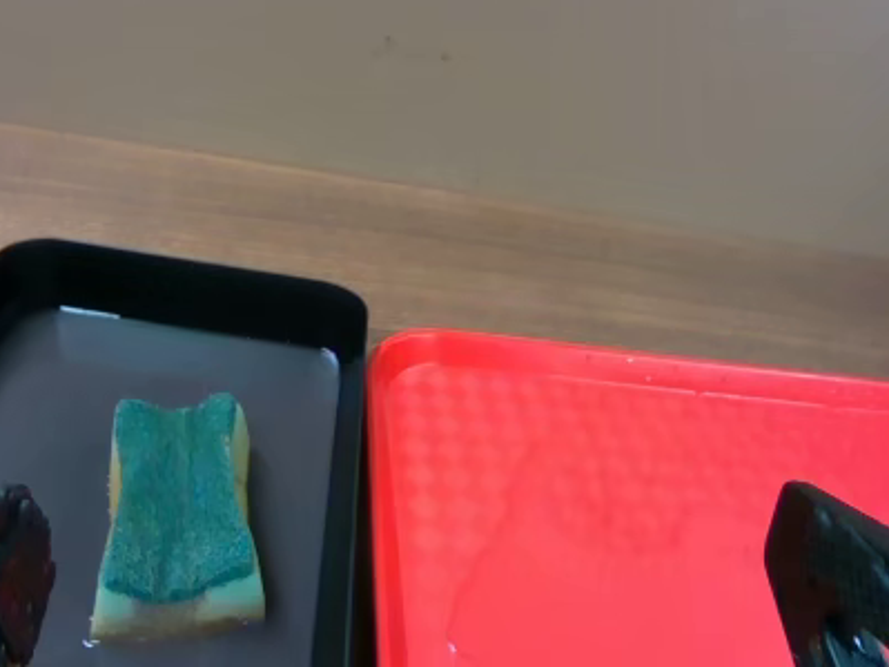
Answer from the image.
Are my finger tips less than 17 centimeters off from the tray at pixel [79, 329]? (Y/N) N
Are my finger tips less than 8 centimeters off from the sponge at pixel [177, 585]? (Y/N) N
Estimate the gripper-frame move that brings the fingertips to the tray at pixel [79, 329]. left by 17.4 centimeters; down by 12.3 centimeters; forward by 25.5 centimeters
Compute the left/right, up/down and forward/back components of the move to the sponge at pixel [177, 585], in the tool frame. left by 7.6 centimeters; down by 12.5 centimeters; forward by 9.5 centimeters
